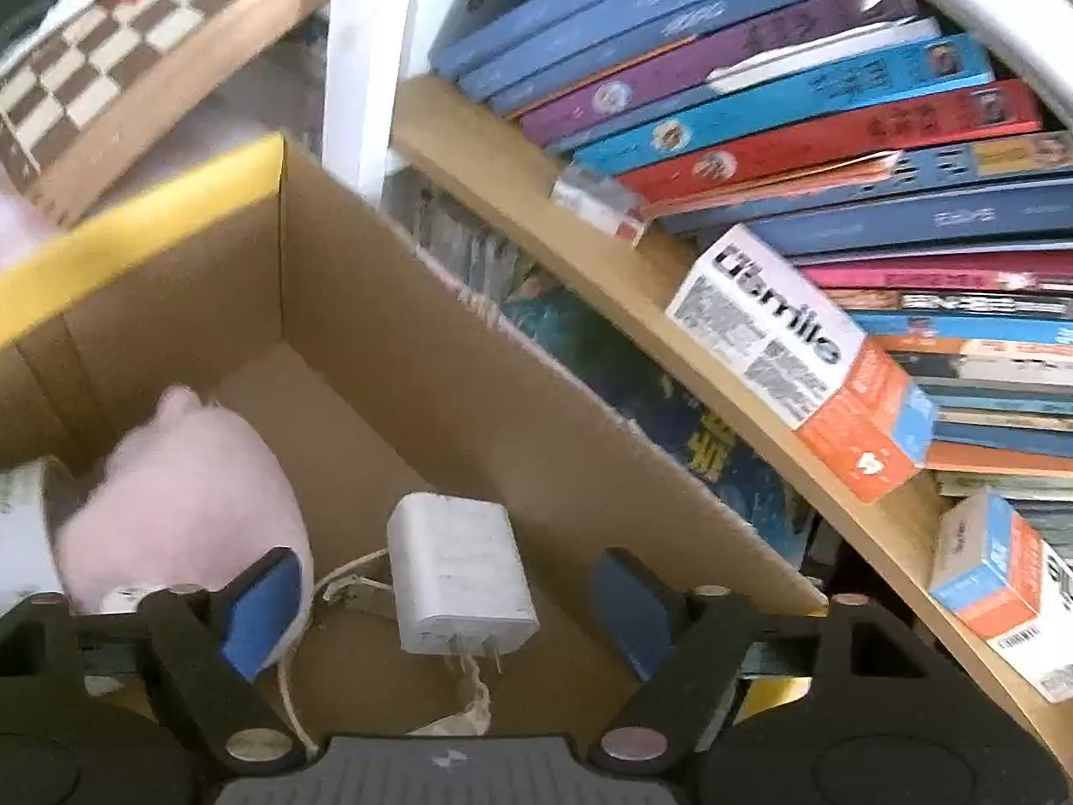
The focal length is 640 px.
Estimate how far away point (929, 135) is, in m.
0.198
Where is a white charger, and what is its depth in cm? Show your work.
Position in the image: (457, 573)
Edge pixels: (450, 495), (473, 655)
Apparent span = √((473 - 450)² + (655 - 495)²) = 162 px
Actual span ≈ 5.6 cm
Distance = focal length × actual span / apparent span = 640 × 5.6 / 162 = 22.1 cm
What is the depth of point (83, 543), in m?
0.154
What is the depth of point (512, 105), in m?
0.359
